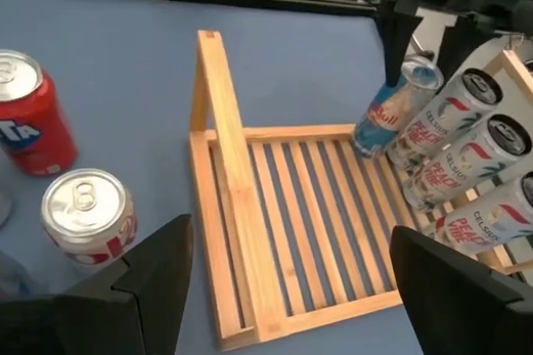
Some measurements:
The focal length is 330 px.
is the slim blue-and-silver canned beverage at (388, 109) more right than the gripper fingers
Answer yes or no.
yes
if the hand moves 200 mm straight ahead, does it still fall short of the slats at (348, 173)
Answer yes or no.
yes
Along the gripper's pointing direction, how far is the fingertip plane from the slim blue-and-silver canned beverage at (388, 109) in millimetres? Tell me briefly.
Looks like 287 mm.
How much lateral travel brings the tool tip in line with the slats at (348, 173) in millimetres? Tell me briefly.
98 mm right, approximately.
